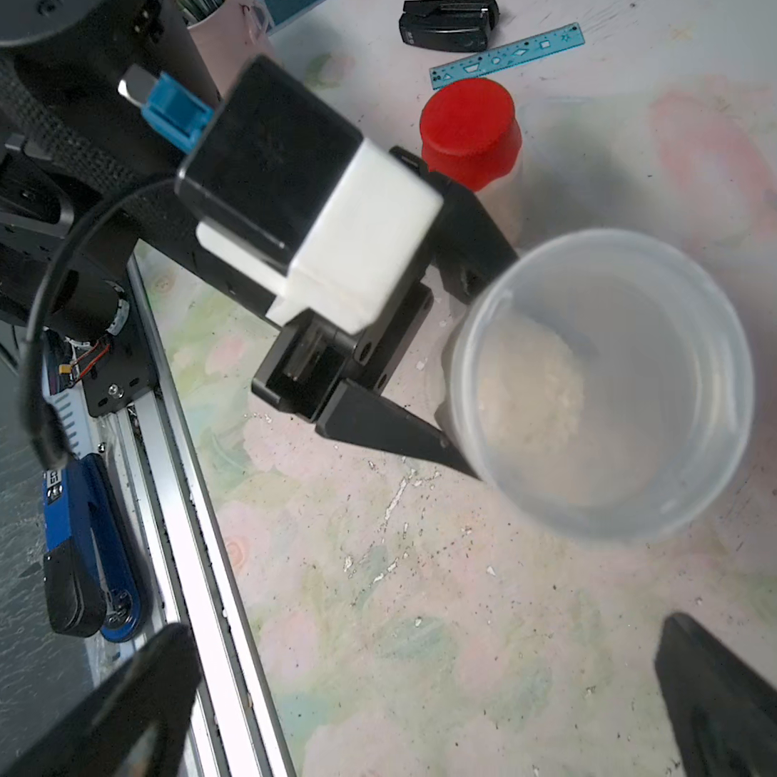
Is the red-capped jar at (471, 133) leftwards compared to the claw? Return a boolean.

false

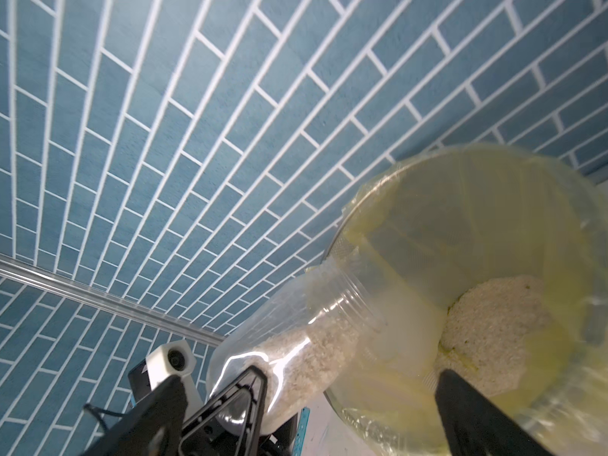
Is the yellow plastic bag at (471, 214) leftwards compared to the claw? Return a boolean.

false

